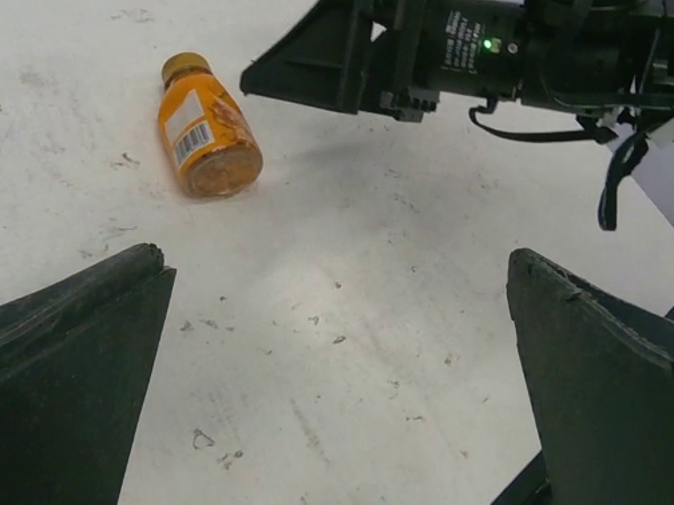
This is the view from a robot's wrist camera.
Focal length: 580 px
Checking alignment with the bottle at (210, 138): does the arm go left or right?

Left

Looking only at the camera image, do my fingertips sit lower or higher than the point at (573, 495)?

Higher

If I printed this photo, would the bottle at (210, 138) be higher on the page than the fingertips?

Yes

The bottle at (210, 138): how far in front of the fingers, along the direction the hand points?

About 20.2cm

